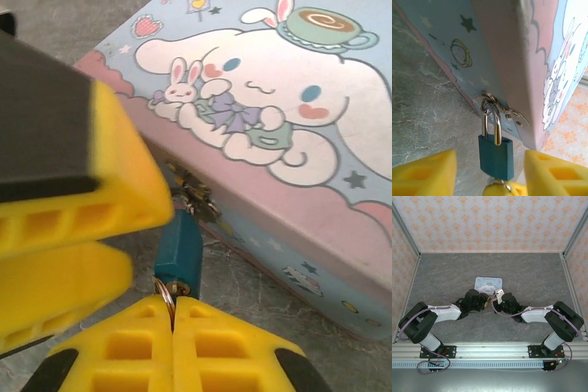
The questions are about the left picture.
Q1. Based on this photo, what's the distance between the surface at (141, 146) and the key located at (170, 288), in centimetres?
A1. 4.3 centimetres

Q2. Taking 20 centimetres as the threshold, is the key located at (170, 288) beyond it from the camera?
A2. no

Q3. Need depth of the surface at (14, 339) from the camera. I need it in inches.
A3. 3.8 inches

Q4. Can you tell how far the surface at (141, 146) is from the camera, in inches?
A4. 3.4 inches

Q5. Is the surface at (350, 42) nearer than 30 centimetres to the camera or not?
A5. yes

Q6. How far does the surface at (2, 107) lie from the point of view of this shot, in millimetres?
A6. 58 millimetres

